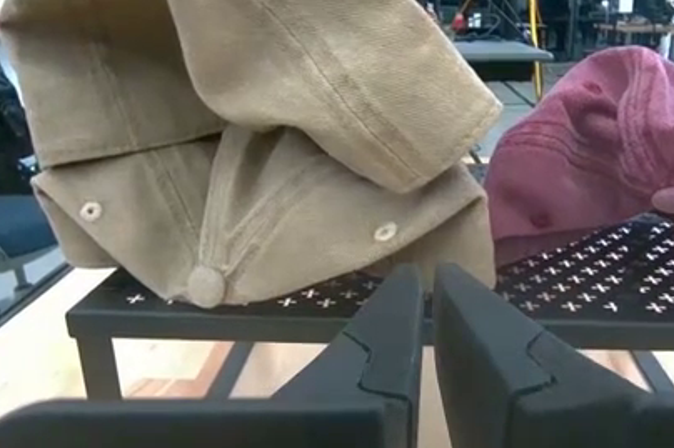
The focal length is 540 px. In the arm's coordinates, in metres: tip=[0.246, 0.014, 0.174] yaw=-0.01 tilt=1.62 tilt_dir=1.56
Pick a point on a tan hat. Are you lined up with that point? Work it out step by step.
Tan hat: pixel (287, 192)
Where the gripper would land, going straight down: below the image
Error right in the image ≈ -0.049 m
Error up in the image ≈ 0.111 m
Image right, in the arm's axes = (cos(yaw), sin(yaw)) = (cos(-0.01), sin(-0.01)) = (1.000, -0.010)
Image up, in the arm's axes = (-sin(yaw), cos(yaw)) = (0.010, 1.000)
Move = error right × image right + error up × image up = -0.049 × (1.000, -0.010) + 0.111 × (0.010, 1.000) = (-0.048, 0.111) m
New position = tip + move = (0.246, 0.014) + (-0.048, 0.111) = (0.198, 0.125) m
Distance to move = √((-0.048)² + 0.111²) = 0.121 m
Lined up (within 0.02 m)? 0.121 ≥ 0.02, so no
